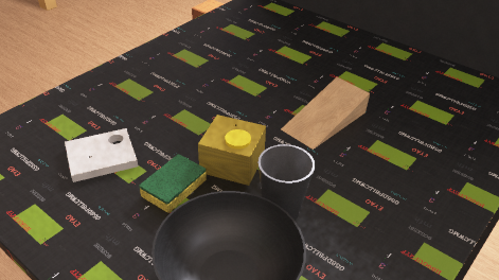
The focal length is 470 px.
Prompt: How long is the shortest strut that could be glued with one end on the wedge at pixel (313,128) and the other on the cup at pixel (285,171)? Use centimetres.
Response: 13.3

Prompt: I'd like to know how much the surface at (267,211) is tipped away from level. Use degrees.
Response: 71

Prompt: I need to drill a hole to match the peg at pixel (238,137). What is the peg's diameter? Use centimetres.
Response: 4.2

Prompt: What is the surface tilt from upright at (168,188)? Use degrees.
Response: 90

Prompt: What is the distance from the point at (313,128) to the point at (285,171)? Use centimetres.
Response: 18.2

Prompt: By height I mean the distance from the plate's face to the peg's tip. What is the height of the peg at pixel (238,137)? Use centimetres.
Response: 0.6

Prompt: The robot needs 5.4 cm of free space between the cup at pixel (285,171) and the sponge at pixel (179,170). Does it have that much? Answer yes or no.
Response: yes

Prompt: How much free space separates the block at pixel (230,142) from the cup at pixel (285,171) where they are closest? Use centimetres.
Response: 3.8

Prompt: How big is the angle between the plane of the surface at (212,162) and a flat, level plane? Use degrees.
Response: 90

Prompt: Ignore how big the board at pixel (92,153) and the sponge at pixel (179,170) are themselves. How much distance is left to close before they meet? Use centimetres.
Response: 5.3

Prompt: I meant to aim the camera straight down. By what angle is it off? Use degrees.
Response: 50

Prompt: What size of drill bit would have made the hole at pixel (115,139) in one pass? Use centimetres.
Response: 2.7

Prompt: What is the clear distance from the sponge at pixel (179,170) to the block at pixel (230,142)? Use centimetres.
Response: 0.6

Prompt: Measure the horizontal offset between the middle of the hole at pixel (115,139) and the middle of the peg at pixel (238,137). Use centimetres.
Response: 22.4

